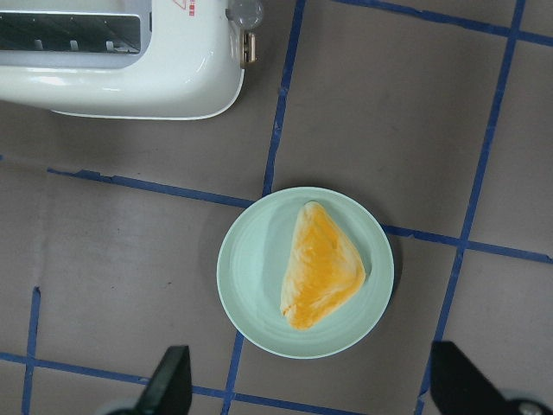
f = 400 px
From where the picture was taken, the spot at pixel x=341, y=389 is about 49.3 centimeters away.
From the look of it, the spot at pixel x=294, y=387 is 49.2 centimeters from the camera.
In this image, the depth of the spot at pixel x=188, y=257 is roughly 46.7 centimeters.
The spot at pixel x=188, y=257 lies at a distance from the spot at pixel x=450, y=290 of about 31.4 centimeters.
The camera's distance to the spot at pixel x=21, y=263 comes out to 46.3 centimeters.
